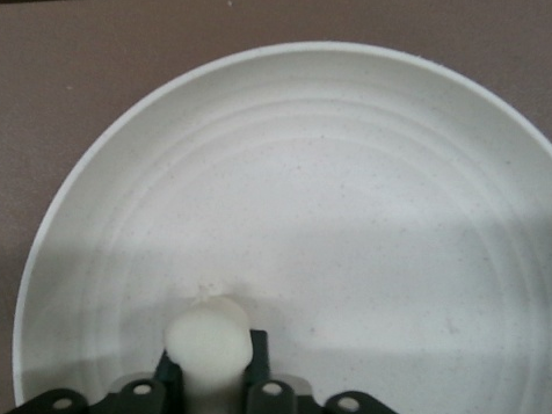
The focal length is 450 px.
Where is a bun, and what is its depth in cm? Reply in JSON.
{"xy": [207, 341], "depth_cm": 13.0}
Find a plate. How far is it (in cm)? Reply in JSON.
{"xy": [358, 223], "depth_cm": 16.2}
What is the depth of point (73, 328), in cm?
15.4
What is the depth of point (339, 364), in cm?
16.0
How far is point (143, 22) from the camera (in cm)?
16.9
